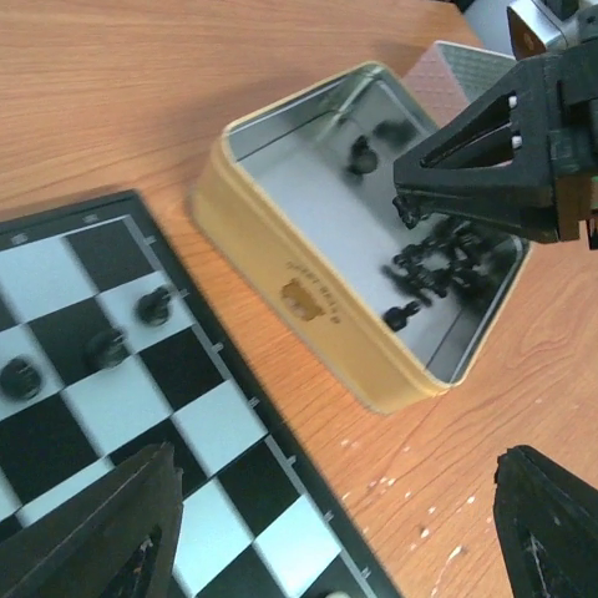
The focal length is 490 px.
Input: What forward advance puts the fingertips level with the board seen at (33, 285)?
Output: 11.4 centimeters
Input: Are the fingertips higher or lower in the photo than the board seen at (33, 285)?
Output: Lower
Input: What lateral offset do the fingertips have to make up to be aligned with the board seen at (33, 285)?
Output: Left: 12.9 centimeters
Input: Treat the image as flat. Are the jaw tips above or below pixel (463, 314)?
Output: Below
